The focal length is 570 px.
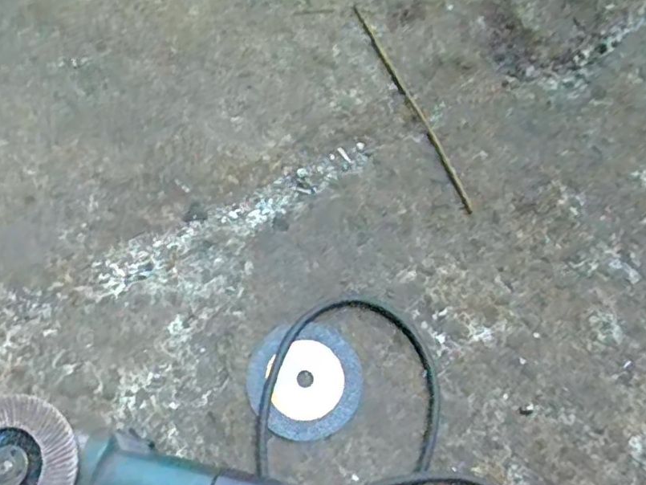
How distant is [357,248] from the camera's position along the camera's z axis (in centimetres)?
56.6

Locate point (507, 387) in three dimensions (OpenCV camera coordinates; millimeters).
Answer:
(170, 134, 535)

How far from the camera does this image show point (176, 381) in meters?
0.520

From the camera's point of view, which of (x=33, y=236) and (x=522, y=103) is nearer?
(x=33, y=236)

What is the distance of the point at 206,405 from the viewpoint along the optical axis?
512 millimetres

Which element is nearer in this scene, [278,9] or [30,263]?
[30,263]

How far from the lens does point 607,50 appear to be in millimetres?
685

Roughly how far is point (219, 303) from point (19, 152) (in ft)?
0.859

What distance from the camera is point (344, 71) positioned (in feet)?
2.094

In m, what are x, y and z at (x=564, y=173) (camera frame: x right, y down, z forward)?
(0.254, -0.073, 0.608)

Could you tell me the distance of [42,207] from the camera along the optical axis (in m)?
0.559

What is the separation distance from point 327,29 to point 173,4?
17.9 centimetres

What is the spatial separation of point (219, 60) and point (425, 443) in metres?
0.447

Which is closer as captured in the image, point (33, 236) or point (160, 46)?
point (33, 236)

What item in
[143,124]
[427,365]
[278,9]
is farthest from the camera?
[278,9]

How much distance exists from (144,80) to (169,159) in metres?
0.099

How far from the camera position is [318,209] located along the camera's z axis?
1.898 ft

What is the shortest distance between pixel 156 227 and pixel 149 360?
0.132 metres

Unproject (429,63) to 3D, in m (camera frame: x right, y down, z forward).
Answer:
(0.121, -0.202, 0.647)

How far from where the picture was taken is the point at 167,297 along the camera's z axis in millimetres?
544

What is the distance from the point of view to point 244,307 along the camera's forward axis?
54.1 centimetres

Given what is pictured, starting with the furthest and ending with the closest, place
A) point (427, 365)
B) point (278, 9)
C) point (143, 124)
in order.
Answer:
point (278, 9), point (143, 124), point (427, 365)

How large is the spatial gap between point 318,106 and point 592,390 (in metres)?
0.390
